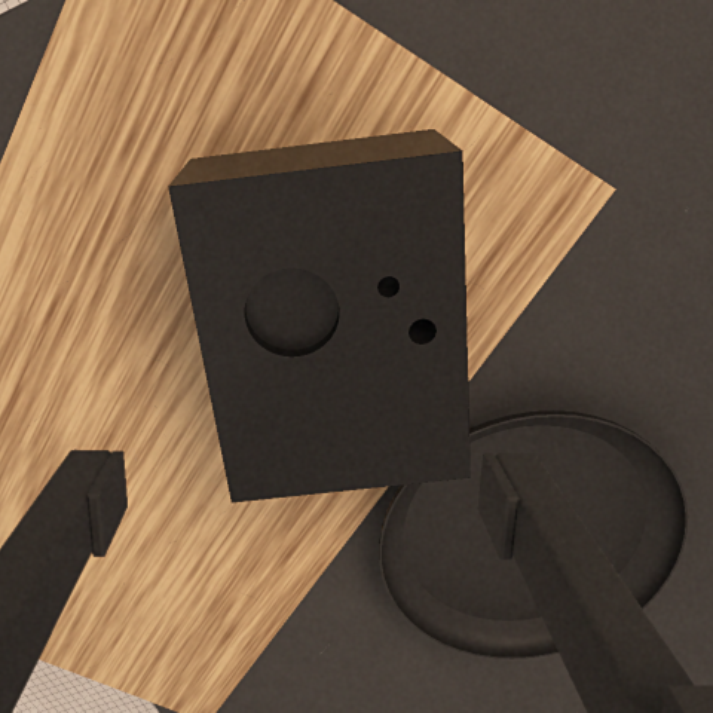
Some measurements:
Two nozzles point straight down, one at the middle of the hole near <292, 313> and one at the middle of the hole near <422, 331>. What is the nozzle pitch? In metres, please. 0.071
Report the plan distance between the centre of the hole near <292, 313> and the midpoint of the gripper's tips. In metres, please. 0.061
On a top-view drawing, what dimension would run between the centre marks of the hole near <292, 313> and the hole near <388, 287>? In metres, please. 0.053
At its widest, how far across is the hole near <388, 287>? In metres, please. 0.012
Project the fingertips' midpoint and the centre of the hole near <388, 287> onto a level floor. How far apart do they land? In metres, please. 0.065
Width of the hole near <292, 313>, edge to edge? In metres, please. 0.051
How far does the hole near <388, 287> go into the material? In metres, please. 0.015
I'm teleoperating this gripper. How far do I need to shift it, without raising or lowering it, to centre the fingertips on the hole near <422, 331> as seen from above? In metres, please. 0.097
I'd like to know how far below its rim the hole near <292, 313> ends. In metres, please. 0.009
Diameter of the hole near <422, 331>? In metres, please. 0.015
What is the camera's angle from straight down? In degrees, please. 25
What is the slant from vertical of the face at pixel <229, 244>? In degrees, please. 90
